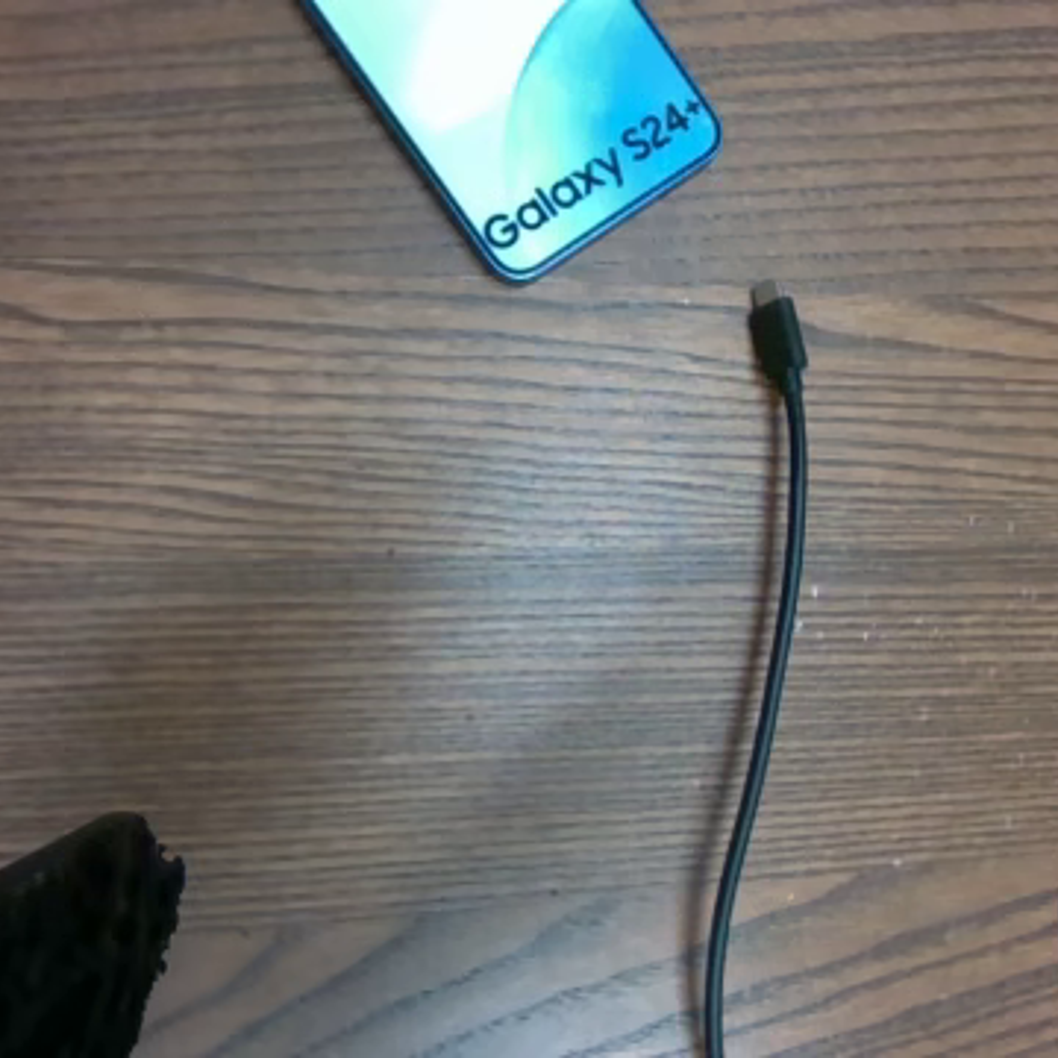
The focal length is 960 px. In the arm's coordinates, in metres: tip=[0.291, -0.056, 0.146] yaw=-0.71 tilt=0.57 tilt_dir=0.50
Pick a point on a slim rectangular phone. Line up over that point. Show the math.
Slim rectangular phone: at (533, 92)
Spot straight below the gripper: (493, 699)
Error right in the image ≈ 0.006 m
Error up in the image ≈ 0.158 m
Image right, in the arm's axes = (cos(yaw), sin(yaw)) = (cos(-0.71), sin(-0.71)) = (0.758, -0.652)
Image up, in the arm's axes = (-sin(yaw), cos(yaw)) = (0.652, 0.758)
Move = error right × image right + error up × image up = 0.006 × (0.758, -0.652) + 0.158 × (0.652, 0.758) = (0.108, 0.116) m
Goal = tip + move = (0.291, -0.056) + (0.108, 0.116) = (0.399, 0.060) m
Length of the move = √(0.108² + 0.116²) = 0.158 m
Lined up before the move (within 0.02 m)? 0.158 ≥ 0.02, so no
